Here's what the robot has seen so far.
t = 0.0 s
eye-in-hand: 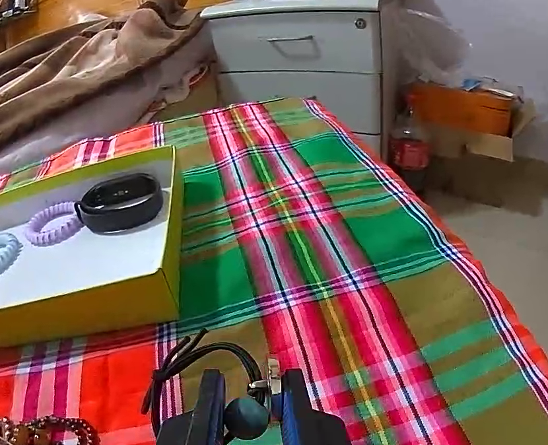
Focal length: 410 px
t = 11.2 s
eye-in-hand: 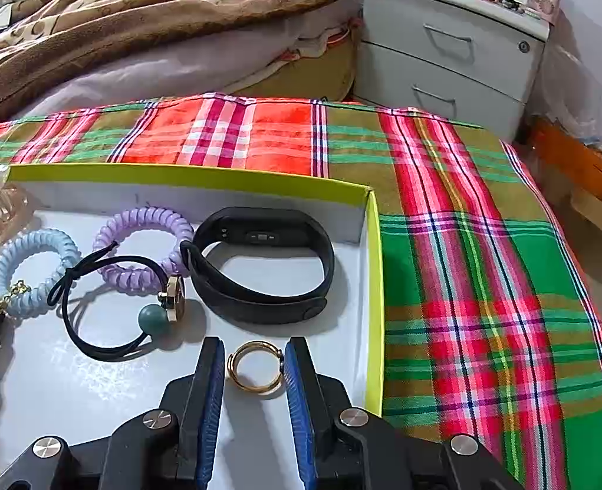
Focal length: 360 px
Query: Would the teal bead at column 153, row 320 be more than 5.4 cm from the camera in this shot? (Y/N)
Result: Y
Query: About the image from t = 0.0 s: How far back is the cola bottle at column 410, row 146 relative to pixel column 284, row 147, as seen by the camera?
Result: Estimated 64.7 cm.
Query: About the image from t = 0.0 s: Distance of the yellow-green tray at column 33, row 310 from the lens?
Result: 17.6 cm.
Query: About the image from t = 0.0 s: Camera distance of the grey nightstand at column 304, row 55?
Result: Roughly 83.5 cm from the viewpoint.
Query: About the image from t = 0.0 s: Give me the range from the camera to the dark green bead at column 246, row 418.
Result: Close to 11.1 cm.
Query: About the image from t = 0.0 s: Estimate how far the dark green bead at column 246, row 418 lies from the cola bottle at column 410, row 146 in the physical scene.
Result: My estimate is 97.7 cm.
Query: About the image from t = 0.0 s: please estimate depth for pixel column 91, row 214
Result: Depth: 26.1 cm.
